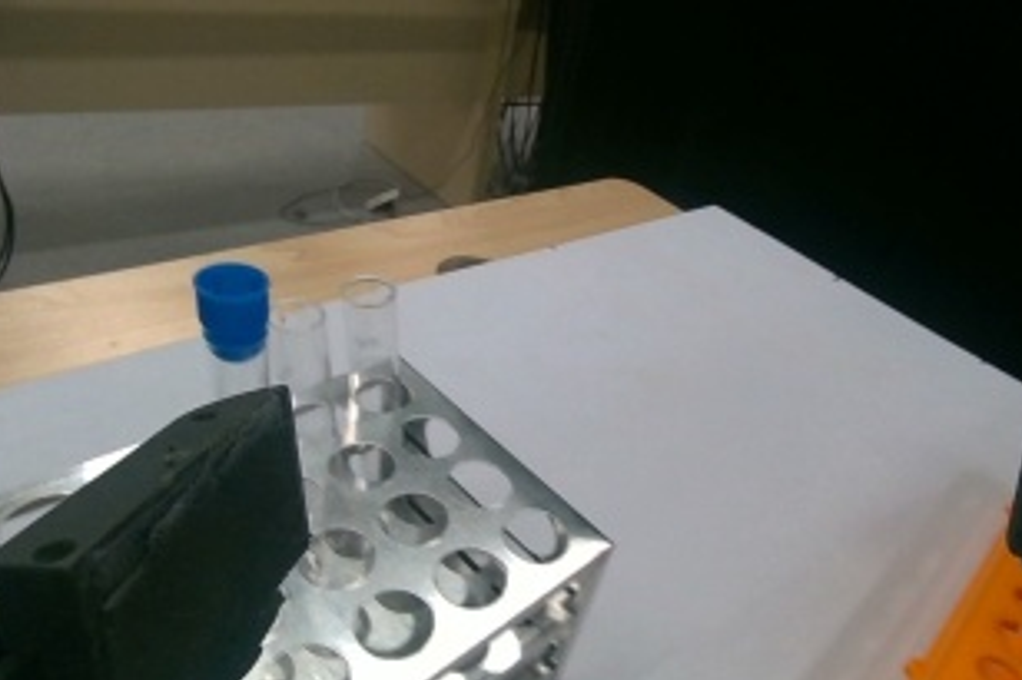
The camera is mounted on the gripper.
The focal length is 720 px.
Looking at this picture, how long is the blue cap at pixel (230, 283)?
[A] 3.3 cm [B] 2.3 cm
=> B
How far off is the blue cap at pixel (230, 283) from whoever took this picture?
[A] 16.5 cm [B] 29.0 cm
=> A
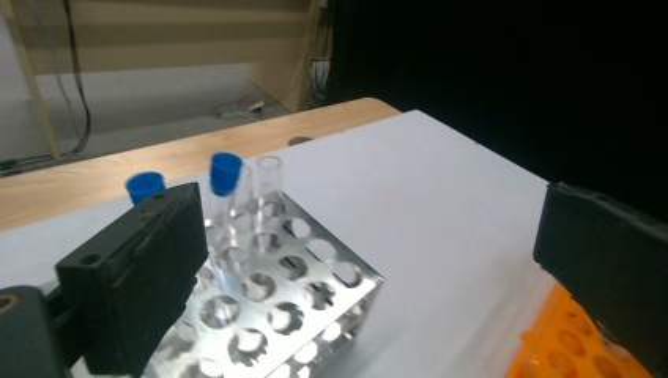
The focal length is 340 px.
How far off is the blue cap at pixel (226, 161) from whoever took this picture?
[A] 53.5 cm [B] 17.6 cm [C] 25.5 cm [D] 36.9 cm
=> B
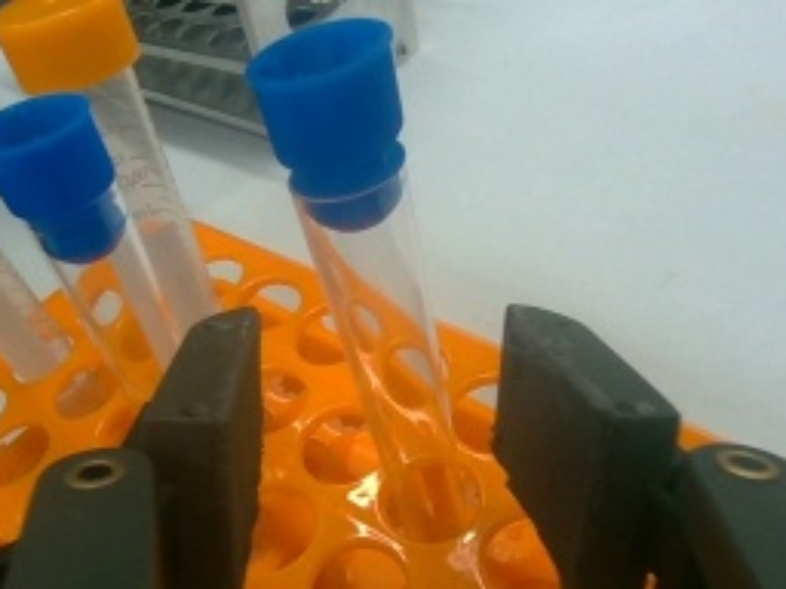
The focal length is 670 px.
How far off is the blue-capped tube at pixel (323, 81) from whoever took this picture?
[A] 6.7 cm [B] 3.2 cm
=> A
